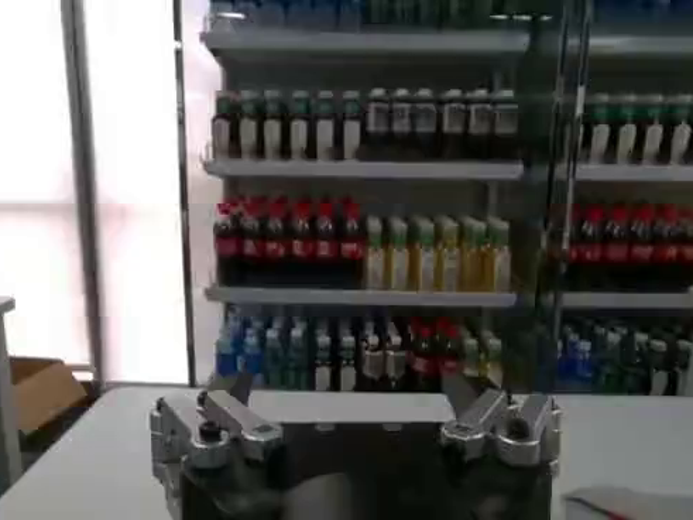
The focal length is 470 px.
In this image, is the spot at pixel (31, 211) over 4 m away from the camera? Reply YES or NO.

NO

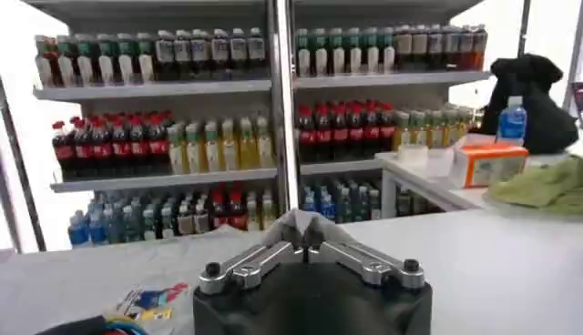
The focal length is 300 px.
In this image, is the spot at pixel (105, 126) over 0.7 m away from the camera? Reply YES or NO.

YES

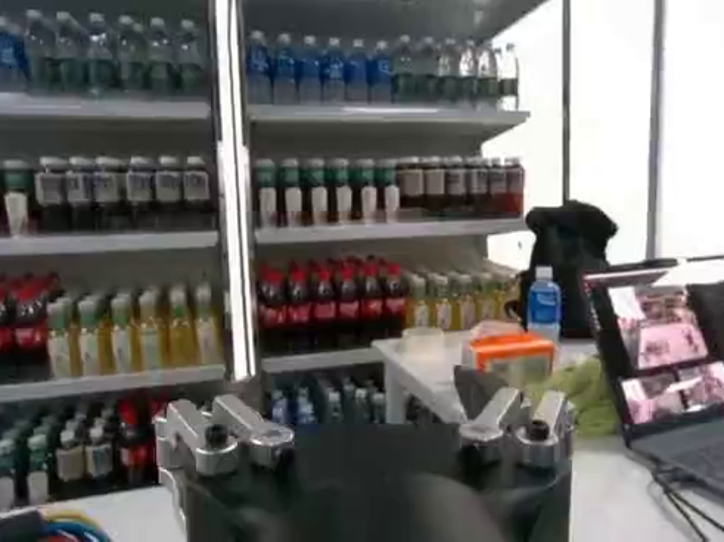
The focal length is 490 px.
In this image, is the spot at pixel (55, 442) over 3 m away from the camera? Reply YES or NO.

NO

